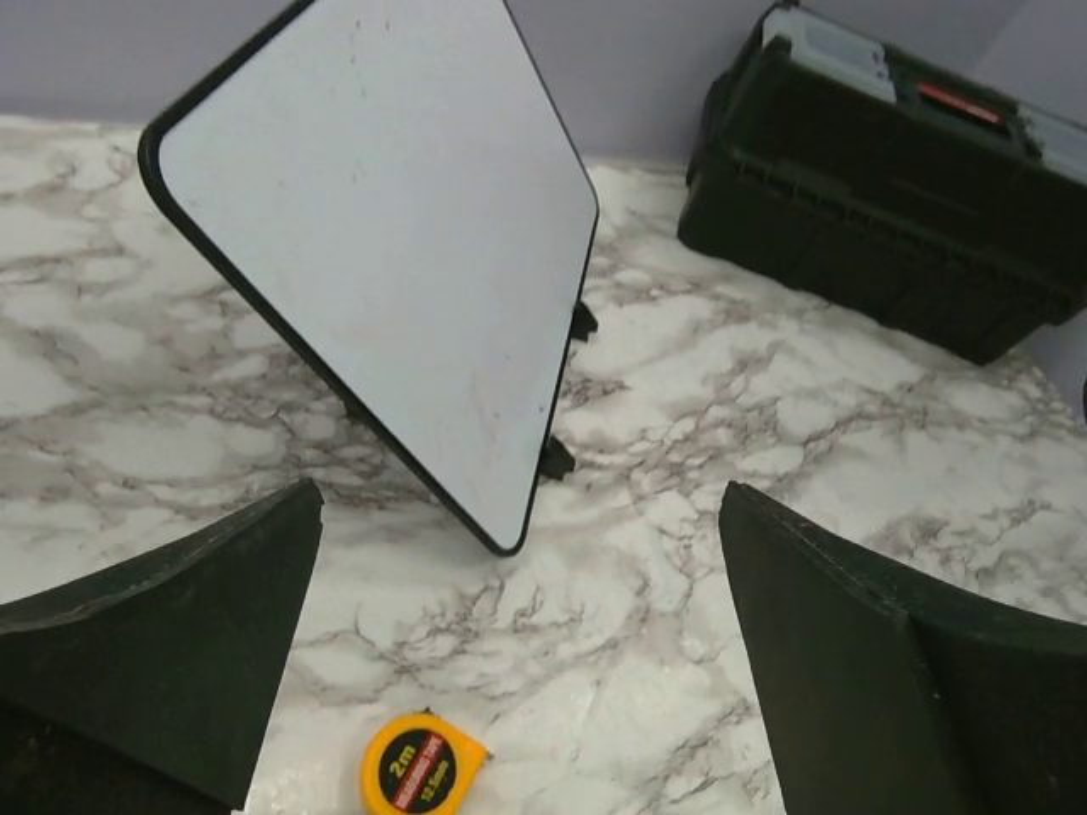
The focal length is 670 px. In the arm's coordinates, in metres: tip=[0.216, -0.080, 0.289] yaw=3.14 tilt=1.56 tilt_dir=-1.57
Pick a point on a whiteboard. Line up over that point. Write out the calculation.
Whiteboard: pixel (376, 170)
Going straight down, the gripper lands at: (399, 755)
Offset right in the picture: about -0.065 m
Offset up in the picture: about 0.252 m
Picture right, in the arm's axes = (cos(yaw), sin(yaw)) = (cos(3.14), sin(3.14)) = (-1.000, 0.002)
Picture up, in the arm's axes = (-sin(yaw), cos(yaw)) = (-0.002, -1.000)
Move = offset right * picture right + offset up * picture up = -0.065 * (-1.000, 0.002) + 0.252 * (-0.002, -1.000) = (0.064, -0.252) m
Goal = tip + move = (0.216, -0.080) + (0.064, -0.252) = (0.280, -0.332) m
Distance to move = sqrt(0.064^2 + (-0.252)^2) = 0.260 m
Lined up already (within 0.02 m)? 0.260 >= 0.02, so no
